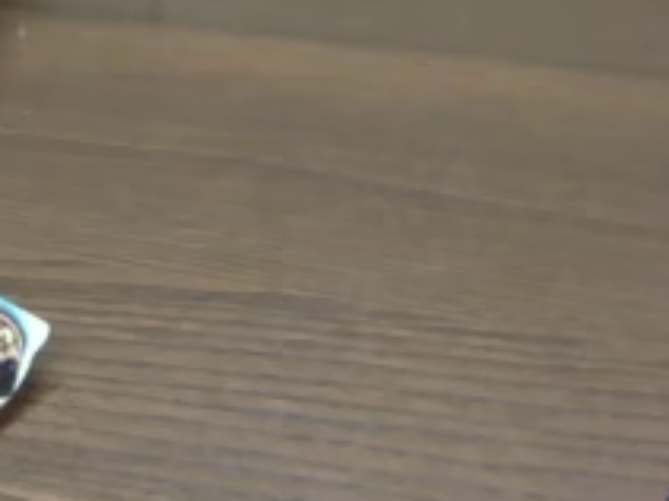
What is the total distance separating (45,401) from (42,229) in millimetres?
105

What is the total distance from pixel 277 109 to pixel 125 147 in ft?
0.291

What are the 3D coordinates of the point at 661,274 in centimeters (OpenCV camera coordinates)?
(13.1, 0.8, 45.0)

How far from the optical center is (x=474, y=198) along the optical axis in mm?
487

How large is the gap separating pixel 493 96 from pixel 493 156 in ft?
0.217

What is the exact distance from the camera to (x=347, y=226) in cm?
45.7

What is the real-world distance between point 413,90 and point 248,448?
28.4 centimetres

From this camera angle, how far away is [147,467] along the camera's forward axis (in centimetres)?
33.3

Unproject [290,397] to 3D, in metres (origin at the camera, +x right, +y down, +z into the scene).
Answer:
(-0.017, 0.051, 0.367)

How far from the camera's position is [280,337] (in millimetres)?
392

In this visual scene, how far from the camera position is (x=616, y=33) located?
596mm

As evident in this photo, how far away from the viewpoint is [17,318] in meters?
0.339

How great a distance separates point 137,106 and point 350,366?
220mm

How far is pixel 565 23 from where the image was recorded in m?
0.597

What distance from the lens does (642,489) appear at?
1.151 ft

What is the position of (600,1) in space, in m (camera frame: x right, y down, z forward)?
(0.145, -0.139, 0.588)

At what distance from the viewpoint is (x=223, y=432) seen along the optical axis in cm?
34.9

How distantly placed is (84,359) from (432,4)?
32.8cm
